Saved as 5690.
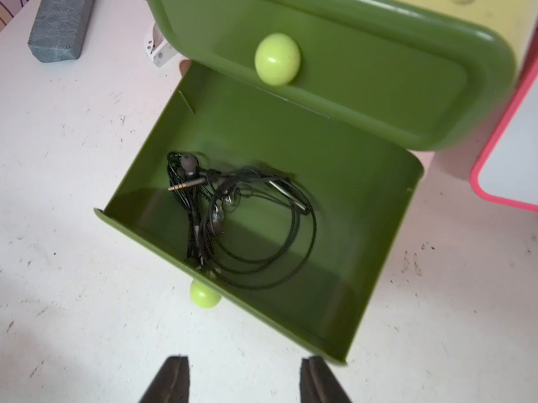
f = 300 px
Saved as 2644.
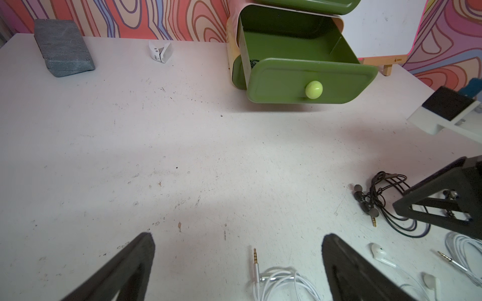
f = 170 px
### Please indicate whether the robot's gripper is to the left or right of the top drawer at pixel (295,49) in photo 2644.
Left

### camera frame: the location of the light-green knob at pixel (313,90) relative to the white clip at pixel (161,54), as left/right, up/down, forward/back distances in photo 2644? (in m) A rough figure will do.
Right 0.29 m, down 0.12 m, back 0.14 m

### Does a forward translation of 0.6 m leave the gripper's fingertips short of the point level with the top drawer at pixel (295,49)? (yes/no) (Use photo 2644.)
No

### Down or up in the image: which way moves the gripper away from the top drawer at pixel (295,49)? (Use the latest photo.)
Down

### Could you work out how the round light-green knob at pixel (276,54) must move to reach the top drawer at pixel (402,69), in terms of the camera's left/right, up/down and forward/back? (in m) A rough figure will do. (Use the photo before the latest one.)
Right 0.06 m, down 0.01 m, back 0.02 m

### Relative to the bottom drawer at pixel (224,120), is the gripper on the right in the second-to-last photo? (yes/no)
Yes

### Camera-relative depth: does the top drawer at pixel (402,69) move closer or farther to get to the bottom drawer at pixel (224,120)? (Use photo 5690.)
Farther

